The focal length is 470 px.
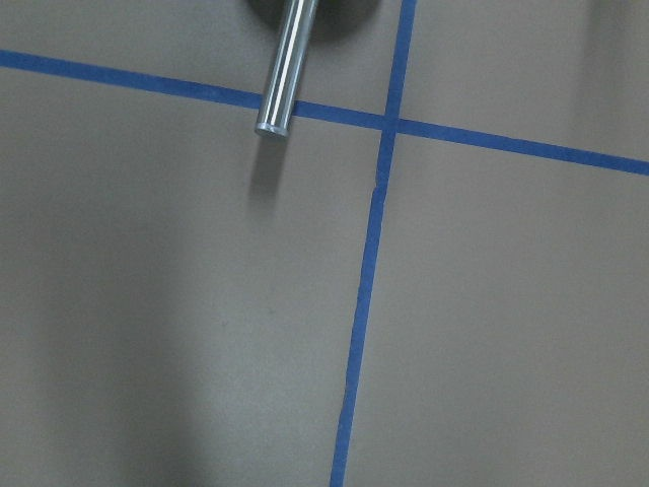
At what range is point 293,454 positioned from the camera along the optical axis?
1.085 ft

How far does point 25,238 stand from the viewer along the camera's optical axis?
0.962ft

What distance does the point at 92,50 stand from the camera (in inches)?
11.38

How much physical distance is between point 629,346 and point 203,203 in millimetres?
337

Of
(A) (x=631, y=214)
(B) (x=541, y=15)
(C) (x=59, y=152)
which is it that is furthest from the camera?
(A) (x=631, y=214)

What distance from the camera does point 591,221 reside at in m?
0.348

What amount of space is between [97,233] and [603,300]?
36.4cm

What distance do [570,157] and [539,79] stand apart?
0.060m

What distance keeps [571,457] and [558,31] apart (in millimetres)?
318

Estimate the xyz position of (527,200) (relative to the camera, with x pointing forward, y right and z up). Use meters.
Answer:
(0.339, 0.146, 0.030)

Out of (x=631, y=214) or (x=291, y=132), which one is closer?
(x=291, y=132)

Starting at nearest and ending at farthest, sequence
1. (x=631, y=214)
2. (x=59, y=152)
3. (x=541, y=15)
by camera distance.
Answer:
(x=59, y=152), (x=541, y=15), (x=631, y=214)

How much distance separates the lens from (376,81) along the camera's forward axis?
1.036ft

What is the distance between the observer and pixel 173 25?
0.294 m

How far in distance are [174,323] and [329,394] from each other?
0.384 ft

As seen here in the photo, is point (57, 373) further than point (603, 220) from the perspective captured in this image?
No

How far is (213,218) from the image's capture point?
12.15 inches

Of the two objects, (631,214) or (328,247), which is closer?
(328,247)

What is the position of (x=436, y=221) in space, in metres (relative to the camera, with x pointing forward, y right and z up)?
(0.330, 0.078, 0.014)

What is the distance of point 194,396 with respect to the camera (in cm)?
31.7

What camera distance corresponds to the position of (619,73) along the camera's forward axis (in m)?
0.340

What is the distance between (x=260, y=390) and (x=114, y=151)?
184 mm

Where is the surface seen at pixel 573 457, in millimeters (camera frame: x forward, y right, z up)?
(363, 192, -167)
